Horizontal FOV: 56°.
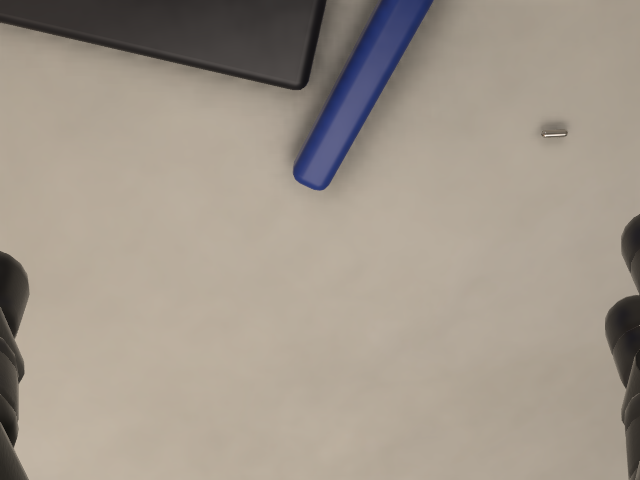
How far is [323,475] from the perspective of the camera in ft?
1.131

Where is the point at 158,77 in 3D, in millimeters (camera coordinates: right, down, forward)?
(-61, -61, 228)

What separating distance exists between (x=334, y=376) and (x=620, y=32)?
19.7 centimetres

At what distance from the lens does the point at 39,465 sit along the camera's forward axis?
0.342m

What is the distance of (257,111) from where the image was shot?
23.4 cm

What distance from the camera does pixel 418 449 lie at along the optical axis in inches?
13.11

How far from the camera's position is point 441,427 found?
1.063 ft

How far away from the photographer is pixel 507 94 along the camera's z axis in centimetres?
23.0

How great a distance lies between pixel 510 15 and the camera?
215 mm

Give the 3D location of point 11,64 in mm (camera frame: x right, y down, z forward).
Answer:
(-115, -66, 225)

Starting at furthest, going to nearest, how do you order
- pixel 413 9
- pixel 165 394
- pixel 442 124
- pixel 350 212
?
1. pixel 165 394
2. pixel 350 212
3. pixel 442 124
4. pixel 413 9

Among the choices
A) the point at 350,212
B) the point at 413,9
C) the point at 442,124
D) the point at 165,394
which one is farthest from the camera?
the point at 165,394

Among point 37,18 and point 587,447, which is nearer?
point 37,18

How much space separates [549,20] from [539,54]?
1.2 centimetres

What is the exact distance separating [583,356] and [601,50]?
0.494ft

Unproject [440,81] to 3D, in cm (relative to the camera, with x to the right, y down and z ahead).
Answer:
(4.6, -6.0, 22.8)

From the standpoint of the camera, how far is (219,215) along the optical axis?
0.846ft

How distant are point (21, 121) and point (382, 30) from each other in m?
0.144

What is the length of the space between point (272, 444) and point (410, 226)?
6.02 inches

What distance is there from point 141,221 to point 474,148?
0.143 metres

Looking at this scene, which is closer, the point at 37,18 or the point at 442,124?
the point at 37,18

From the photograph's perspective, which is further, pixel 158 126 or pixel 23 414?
pixel 23 414

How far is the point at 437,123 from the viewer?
236 mm
